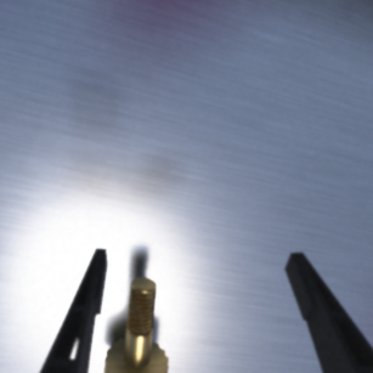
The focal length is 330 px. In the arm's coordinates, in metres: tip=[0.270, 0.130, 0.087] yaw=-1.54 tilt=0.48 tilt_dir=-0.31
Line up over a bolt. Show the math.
Bolt: at (136, 363)
Spot straight below the gripper: (154, 192)
Gap right in the image ≈ -0.017 m
Gap up in the image ≈ -0.116 m
Image right, in the arm's axes = (cos(yaw), sin(yaw)) = (cos(-1.54), sin(-1.54)) = (0.031, -1.000)
Image up, in the arm's axes = (-sin(yaw), cos(yaw)) = (1.000, 0.031)
Move = gap right × image right + gap up × image up = -0.017 × (0.031, -1.000) + (-0.116) × (1.000, 0.031) = (-0.117, 0.013) m
Target = tip + move = (0.270, 0.130) + (-0.117, 0.013) = (0.153, 0.143) m
Distance to move = √((-0.117)² + 0.013²) = 0.118 m
Lined up before the move (within 0.02 m)? 0.118 ≥ 0.02, so no
